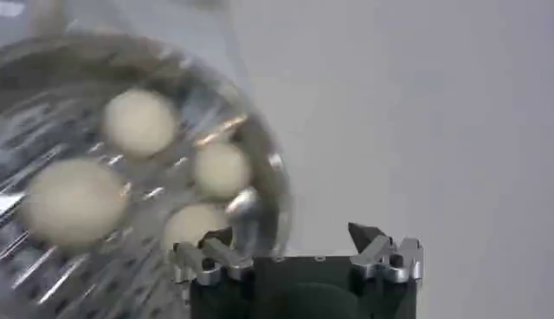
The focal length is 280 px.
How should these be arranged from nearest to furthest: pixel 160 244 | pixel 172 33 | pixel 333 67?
1. pixel 160 244
2. pixel 333 67
3. pixel 172 33

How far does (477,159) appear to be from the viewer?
1.183 feet

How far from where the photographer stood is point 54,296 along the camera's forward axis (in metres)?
0.221

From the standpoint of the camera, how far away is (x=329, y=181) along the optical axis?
527 millimetres

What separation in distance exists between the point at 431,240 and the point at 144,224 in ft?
1.232

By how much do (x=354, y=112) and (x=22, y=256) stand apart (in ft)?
1.501

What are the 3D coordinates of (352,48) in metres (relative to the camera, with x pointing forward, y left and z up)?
(0.488, -0.128, 0.198)

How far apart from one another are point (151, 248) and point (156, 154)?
0.111 metres

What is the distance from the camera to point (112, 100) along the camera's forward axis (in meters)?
0.310

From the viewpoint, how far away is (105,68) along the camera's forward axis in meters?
0.308

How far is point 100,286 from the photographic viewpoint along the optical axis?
0.796ft

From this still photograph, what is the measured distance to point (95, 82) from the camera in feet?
1.045

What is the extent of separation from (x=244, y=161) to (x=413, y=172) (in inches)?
9.85

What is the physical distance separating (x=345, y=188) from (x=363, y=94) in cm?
16.5

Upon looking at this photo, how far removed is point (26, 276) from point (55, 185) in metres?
0.073

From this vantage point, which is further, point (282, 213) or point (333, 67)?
point (333, 67)

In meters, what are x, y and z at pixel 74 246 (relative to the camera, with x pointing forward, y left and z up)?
(0.244, 0.180, -0.073)

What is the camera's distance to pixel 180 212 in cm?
30.8

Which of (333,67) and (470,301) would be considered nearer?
(470,301)

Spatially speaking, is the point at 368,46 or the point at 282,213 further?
the point at 368,46

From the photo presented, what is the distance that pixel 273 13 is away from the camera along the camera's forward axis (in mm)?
630

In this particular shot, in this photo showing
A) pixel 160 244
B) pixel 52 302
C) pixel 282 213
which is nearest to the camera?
pixel 52 302

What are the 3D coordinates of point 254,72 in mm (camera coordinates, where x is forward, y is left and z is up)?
(669, 57, 216)
